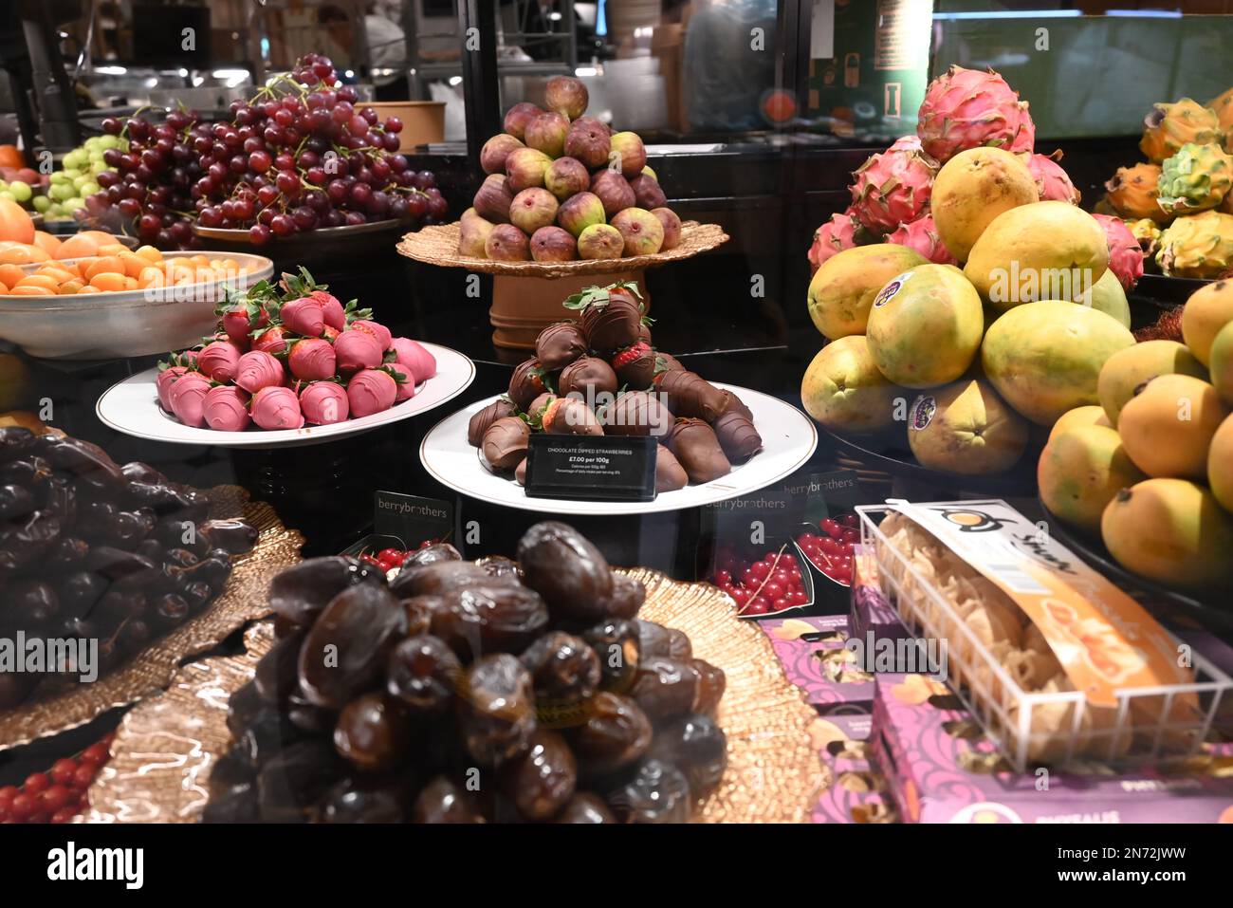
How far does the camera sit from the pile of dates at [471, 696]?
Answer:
Seen from the camera, the pile of dates at [471, 696] lies at a depth of 55.6 centimetres.
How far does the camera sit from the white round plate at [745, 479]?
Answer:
Seen from the camera, the white round plate at [745, 479] lies at a depth of 86.8 centimetres.
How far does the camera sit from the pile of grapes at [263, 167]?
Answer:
Seen from the camera, the pile of grapes at [263, 167] lies at a depth of 117.5 centimetres.
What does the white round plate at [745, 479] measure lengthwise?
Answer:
The real-world length of the white round plate at [745, 479] comes to approximately 28.2 centimetres.
